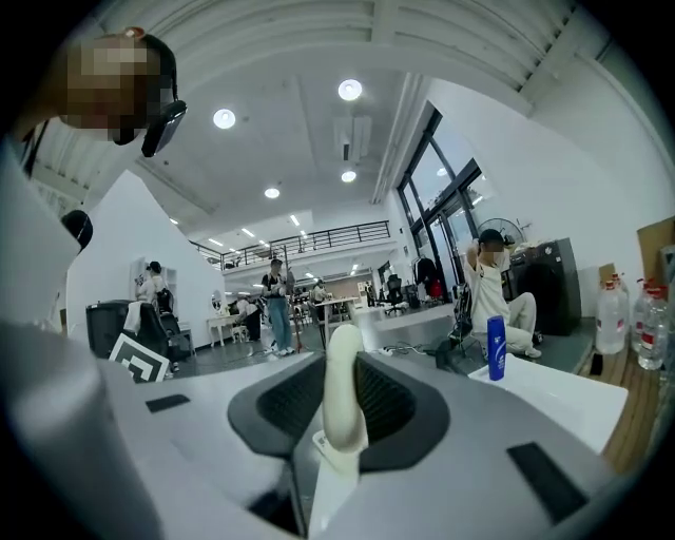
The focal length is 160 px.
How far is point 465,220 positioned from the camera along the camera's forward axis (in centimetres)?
279.1

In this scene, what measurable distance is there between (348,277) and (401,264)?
2.924 metres

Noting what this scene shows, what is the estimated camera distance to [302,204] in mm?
6364

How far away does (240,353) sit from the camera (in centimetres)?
256.5

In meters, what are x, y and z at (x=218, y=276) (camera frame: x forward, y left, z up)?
(4.372, 3.846, -0.153)

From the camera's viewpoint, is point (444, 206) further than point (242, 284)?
No

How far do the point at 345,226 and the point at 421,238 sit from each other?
2.985 meters

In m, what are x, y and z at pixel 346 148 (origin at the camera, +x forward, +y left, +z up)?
(3.651, -0.184, 3.332)

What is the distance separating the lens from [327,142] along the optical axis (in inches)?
156.56

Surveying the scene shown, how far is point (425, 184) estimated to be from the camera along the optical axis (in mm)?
3827

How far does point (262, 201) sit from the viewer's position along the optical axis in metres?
5.886

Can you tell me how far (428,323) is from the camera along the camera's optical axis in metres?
2.608

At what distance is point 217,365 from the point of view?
1.961 metres

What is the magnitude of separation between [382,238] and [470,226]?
357.0cm

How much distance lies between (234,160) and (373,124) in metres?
4.253

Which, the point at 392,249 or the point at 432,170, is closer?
the point at 432,170

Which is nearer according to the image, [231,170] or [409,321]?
[409,321]

